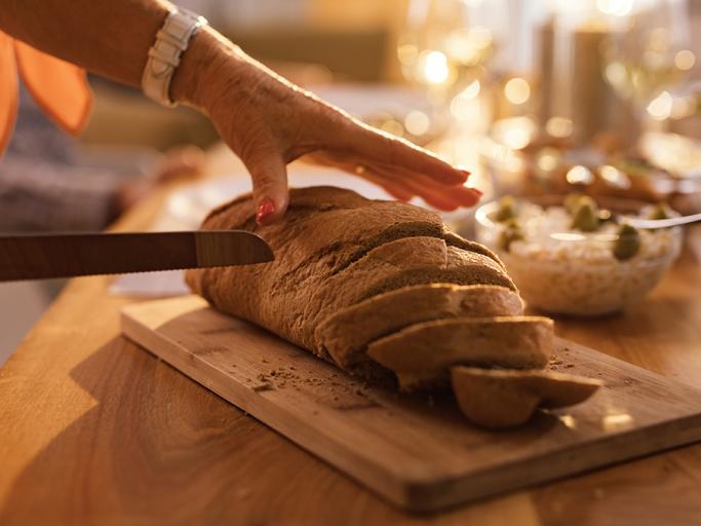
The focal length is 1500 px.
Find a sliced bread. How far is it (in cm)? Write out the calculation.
Position in the image: (406, 312)
Opposite edges: (316, 337), (513, 292)
Span in pixels = √((513 - 316)² + (337 - 292)²) = 202 px
Actual span ≈ 11.5 cm
Depth = focal length · actual span / span in pixels = 1500 · 11.5 / 202 = 85.4 cm
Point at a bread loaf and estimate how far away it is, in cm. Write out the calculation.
Position in the image: (380, 292)
Opposite edges: (204, 227), (549, 347)
Span in pixels = √((549 - 204)² + (347 - 227)²) = 365 px
Actual span ≈ 22.0 cm
Depth = focal length · actual span / span in pixels = 1500 · 22.0 / 365 = 90.4 cm
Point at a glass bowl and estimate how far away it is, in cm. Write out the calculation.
Position in the image: (576, 258)
Opposite edges: (477, 239), (664, 272)
Span in pixels = √((664 - 477)² + (272 - 239)²) = 190 px
Actual span ≈ 13.5 cm
Depth = focal length · actual span / span in pixels = 1500 · 13.5 / 190 = 106.6 cm
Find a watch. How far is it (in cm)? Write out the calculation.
Position in the image: (168, 53)
Opposite edges: (151, 98), (186, 9)
Span in pixels = √((186 - 151)² + (98 - 9)²) = 96 px
Actual span ≈ 6.4 cm
Depth = focal length · actual span / span in pixels = 1500 · 6.4 / 96 = 100.0 cm
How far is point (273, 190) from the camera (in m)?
0.972
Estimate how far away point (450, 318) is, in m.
0.852
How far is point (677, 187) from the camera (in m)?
1.263
